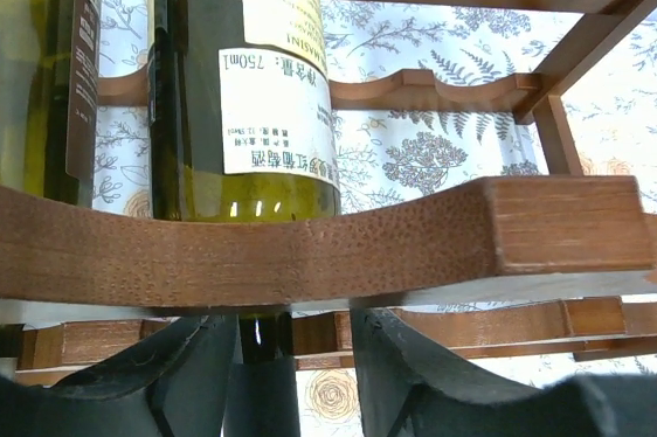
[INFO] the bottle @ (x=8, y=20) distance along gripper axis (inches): 3
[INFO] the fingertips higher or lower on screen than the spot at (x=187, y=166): lower
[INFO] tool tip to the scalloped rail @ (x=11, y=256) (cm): 10
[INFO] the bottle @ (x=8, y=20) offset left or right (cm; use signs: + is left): 10
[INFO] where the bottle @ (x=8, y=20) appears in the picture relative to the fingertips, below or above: above
